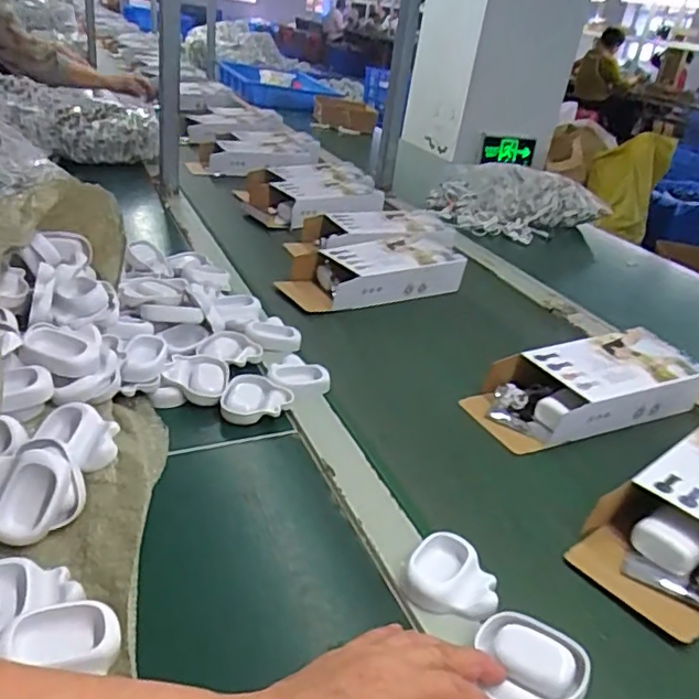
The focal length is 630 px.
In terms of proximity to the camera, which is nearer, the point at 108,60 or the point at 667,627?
the point at 667,627

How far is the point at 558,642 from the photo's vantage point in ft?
1.187

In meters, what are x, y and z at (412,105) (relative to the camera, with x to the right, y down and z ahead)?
(0.267, -1.027, 2.631)

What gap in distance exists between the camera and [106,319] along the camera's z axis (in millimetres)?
567

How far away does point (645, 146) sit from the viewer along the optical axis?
235.8cm

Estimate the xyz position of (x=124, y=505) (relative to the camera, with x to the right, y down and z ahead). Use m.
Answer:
(-0.155, 0.108, 0.431)

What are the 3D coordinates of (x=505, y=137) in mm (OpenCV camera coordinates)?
(606, -825, 2432)

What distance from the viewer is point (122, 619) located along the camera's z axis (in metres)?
0.364

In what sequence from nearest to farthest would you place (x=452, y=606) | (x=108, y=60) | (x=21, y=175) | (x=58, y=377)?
1. (x=452, y=606)
2. (x=58, y=377)
3. (x=21, y=175)
4. (x=108, y=60)

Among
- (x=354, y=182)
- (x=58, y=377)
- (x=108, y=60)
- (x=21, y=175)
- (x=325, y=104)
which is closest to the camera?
(x=58, y=377)

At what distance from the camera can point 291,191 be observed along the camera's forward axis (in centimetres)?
101.5

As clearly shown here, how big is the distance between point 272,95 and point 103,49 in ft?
2.840

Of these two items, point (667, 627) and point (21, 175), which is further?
point (21, 175)

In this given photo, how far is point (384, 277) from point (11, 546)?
0.497m

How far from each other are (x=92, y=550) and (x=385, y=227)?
24.86 inches

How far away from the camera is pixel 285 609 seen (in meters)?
0.396

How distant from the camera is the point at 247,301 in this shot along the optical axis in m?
0.717

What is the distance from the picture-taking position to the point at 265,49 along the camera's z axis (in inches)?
88.06

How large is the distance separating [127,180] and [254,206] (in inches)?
10.41

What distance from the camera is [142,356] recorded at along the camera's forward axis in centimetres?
55.4

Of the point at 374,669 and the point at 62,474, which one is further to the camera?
the point at 62,474

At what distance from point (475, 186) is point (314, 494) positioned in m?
0.796

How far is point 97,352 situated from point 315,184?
0.612 meters
